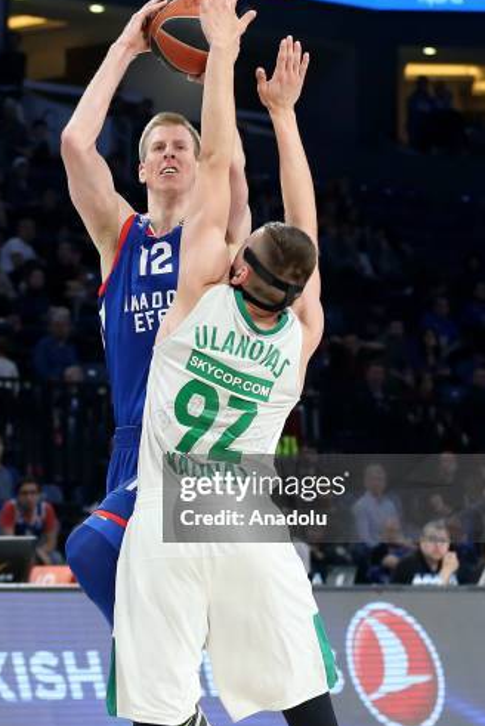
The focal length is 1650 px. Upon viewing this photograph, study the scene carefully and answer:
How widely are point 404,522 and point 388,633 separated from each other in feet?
14.8

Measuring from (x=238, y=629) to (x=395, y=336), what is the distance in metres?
15.6

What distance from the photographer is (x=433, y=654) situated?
9.81m

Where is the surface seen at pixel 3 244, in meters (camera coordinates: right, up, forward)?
(-2.63, 1.30, 18.13)

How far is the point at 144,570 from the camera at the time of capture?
457 centimetres

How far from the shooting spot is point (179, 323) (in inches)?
184

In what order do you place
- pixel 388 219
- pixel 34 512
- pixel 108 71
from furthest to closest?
pixel 388 219 → pixel 34 512 → pixel 108 71

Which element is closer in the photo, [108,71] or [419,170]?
[108,71]

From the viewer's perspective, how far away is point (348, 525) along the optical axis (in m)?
13.7

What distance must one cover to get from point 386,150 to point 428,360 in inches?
276

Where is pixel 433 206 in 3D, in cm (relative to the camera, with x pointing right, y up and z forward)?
(299, 245, 2578)

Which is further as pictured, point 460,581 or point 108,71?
point 460,581

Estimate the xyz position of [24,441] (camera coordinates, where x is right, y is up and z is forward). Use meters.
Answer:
(-1.94, -0.70, 14.71)

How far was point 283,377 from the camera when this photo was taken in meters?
4.74

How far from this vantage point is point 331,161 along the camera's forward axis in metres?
26.1

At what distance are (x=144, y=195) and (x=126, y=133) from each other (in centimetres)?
167

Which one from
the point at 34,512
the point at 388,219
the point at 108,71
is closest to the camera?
the point at 108,71

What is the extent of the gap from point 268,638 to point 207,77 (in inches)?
63.6

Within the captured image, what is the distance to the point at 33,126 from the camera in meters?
21.1

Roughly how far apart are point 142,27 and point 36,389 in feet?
30.5

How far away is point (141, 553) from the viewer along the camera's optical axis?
15.1 ft

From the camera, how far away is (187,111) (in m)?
26.5

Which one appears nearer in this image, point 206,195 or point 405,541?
point 206,195
